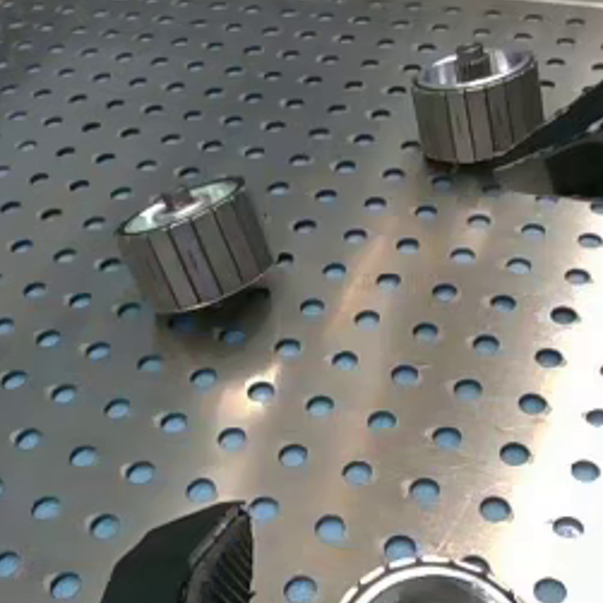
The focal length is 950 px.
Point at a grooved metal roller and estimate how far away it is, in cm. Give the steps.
Pixel: (476, 99)
Endpoints: (414, 103), (541, 103)
Span in the image = 541 - 414 = 127 px
Real span ≈ 3.7 cm
Distance = focal length · real span / span in the image = 950 · 3.7 / 127 = 27.7 cm
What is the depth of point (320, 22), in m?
0.34
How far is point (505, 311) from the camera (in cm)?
23.7
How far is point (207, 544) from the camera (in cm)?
9.1
